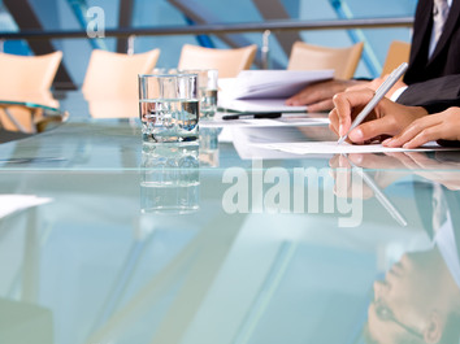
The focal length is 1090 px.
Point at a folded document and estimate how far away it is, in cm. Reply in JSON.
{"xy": [267, 88], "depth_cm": 209.0}
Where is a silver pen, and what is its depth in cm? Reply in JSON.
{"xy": [377, 98], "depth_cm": 132.2}
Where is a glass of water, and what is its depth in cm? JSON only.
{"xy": [169, 107], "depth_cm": 141.3}
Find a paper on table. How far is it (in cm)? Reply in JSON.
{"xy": [348, 147], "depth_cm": 132.1}
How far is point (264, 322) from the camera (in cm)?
80.4
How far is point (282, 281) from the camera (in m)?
0.85
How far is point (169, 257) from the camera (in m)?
0.88
